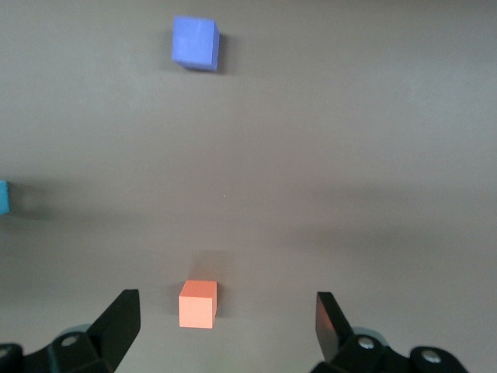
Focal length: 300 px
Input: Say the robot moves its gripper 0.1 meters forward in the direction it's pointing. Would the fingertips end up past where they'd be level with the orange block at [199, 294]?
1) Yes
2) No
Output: 2
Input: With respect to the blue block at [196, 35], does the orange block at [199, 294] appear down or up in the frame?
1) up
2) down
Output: 2
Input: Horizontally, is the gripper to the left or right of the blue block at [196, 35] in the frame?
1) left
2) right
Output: 2
